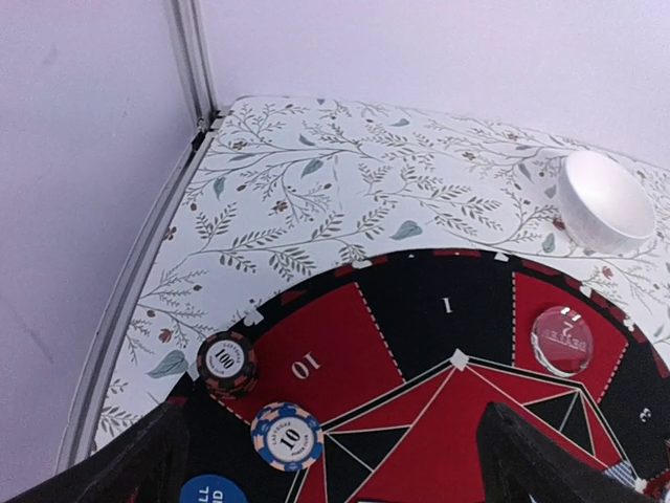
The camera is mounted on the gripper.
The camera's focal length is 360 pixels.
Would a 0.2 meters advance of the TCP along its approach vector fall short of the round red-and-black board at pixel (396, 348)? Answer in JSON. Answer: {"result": false}
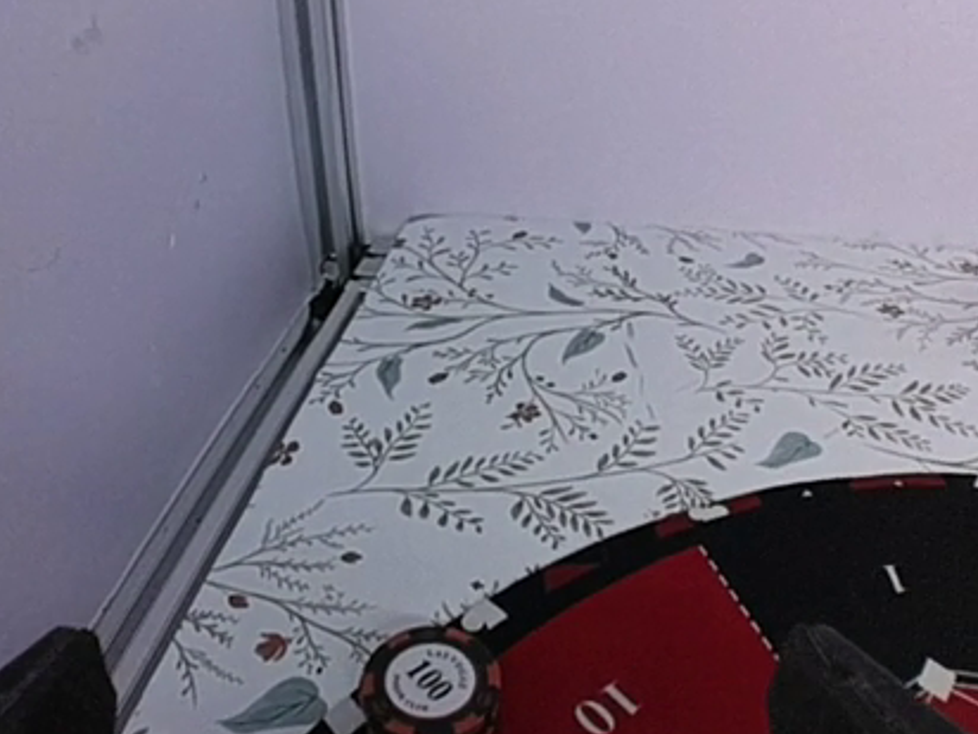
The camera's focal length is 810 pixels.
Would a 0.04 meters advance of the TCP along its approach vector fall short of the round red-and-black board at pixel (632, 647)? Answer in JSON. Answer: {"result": true}
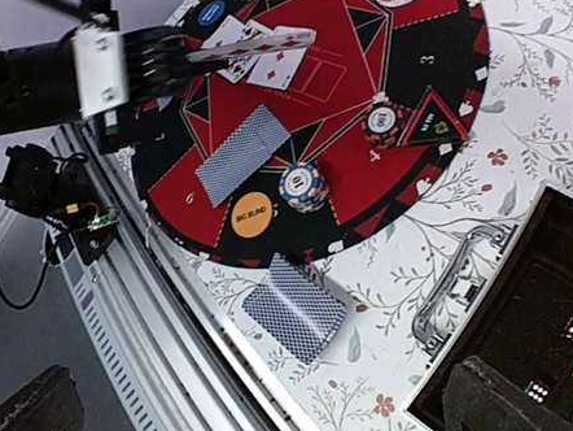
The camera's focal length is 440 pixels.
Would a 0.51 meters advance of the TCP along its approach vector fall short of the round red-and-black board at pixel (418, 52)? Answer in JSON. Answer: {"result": false}
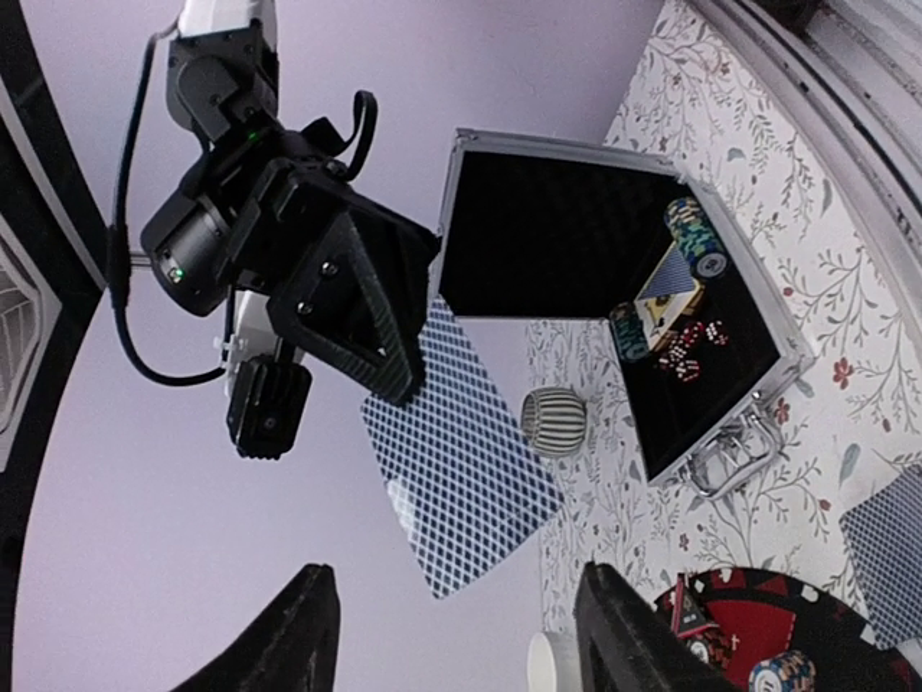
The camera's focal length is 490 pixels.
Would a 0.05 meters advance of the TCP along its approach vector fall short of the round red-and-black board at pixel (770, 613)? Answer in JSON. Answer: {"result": true}
